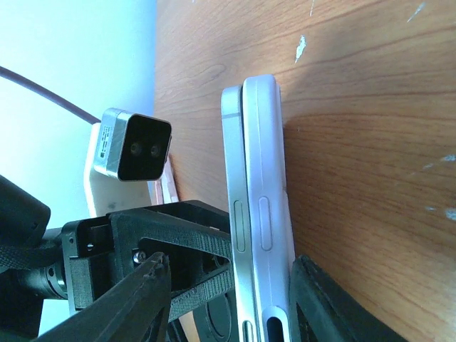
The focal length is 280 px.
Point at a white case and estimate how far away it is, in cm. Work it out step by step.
Pixel: (265, 185)
Edge pixels: (229, 212), (288, 207)
Apparent size = sqrt((288 - 229)^2 + (212 - 207)^2) = 59 px
Real size: about 2.2 cm
Distance = focal length * real size / apparent size = 280 * 2.2 / 59 = 10.4 cm
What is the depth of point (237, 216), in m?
0.104
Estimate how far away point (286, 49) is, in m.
0.163
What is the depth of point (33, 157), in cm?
53.0
